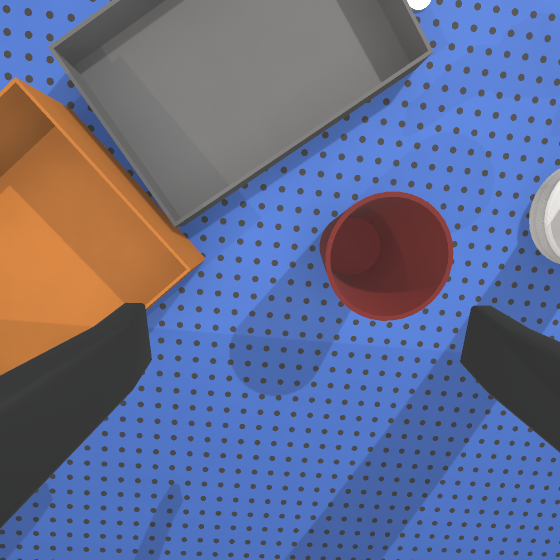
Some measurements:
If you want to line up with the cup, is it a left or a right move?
right
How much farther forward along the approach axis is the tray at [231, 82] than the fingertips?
~21.3 centimeters
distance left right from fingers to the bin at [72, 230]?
left by 17.5 centimeters
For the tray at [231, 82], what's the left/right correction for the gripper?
left by 4.5 centimeters
